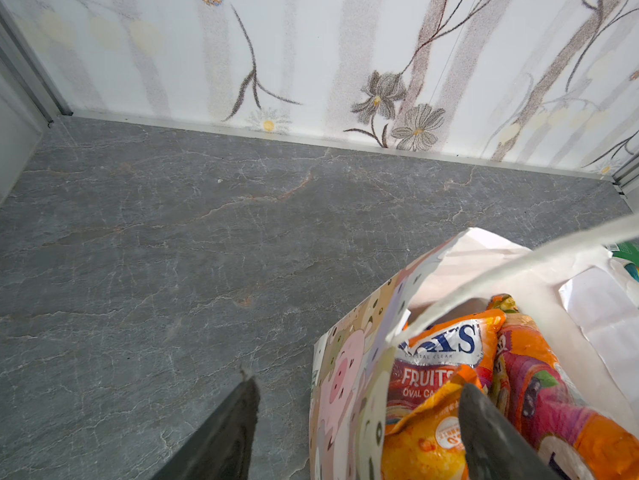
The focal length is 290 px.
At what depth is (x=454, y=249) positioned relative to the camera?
130 millimetres

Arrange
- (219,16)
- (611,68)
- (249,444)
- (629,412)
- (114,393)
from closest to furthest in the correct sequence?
(249,444)
(629,412)
(114,393)
(219,16)
(611,68)

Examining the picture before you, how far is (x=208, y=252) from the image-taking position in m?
0.39

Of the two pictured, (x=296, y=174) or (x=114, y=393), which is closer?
(x=114, y=393)

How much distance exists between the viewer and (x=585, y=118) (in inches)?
20.55

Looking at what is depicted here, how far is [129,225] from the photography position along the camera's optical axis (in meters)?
0.40

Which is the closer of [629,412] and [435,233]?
[629,412]

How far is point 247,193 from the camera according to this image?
1.459 feet

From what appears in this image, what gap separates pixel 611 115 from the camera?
1.697 feet

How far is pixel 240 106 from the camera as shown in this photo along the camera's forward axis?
0.50 meters

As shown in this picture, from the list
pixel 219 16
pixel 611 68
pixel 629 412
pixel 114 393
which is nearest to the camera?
pixel 629 412

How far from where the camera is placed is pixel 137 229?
15.60 inches

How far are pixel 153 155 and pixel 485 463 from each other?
1.665ft

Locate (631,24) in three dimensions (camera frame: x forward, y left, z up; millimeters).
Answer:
(386, -504, 328)

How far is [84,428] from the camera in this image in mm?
297

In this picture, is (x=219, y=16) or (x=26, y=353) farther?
(x=219, y=16)

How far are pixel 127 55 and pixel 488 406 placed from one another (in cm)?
55.6

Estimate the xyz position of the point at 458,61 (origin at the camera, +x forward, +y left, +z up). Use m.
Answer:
(0.437, -0.231, 0.277)

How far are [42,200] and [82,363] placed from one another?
0.673ft

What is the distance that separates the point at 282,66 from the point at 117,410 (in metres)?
0.45

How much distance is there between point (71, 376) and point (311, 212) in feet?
1.01

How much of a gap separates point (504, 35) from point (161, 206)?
0.56 meters

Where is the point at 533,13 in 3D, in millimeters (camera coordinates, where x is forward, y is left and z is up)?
(380, -323, 321)
